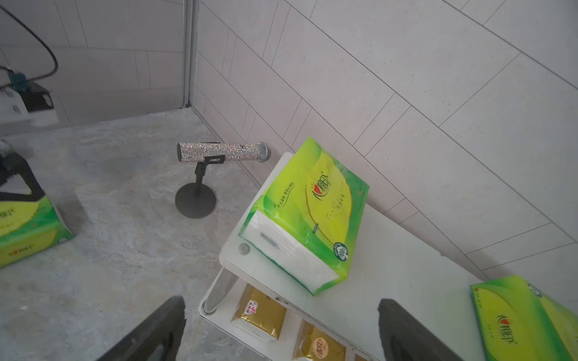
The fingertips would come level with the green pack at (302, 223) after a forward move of 8.2cm.
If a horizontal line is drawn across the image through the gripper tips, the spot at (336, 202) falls above it.
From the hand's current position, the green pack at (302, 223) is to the right.
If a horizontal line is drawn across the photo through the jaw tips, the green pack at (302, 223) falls above it.
